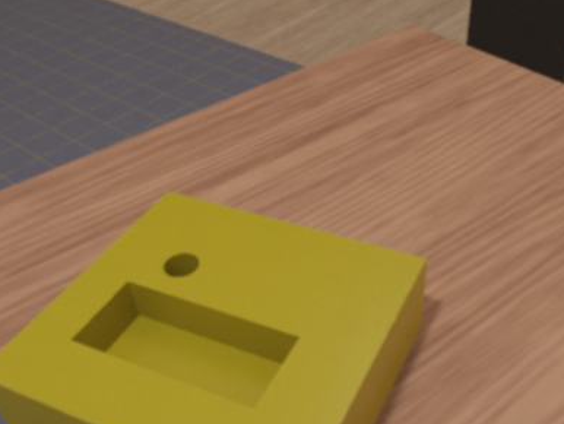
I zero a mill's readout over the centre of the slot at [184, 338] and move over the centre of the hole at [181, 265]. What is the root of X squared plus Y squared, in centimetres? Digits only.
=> 4
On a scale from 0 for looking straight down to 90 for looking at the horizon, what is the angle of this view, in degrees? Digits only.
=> 53
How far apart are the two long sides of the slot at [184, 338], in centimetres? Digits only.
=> 4
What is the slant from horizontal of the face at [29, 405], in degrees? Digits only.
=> 89
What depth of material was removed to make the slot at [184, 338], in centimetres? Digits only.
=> 2
